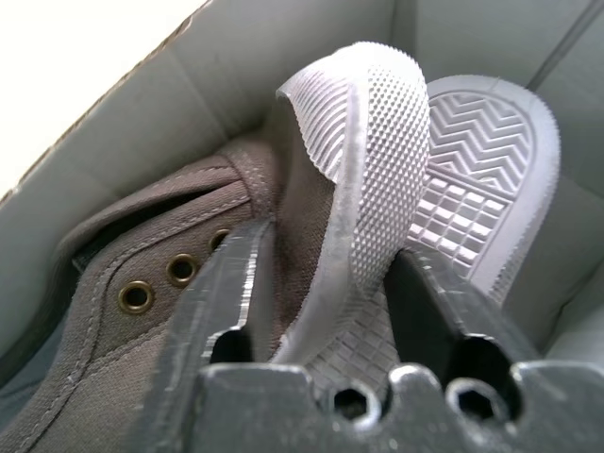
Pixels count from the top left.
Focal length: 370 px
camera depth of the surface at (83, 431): 8.9 cm
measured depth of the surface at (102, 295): 9.5 cm
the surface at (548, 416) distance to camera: 5.1 cm
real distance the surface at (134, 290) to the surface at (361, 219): 6.2 cm
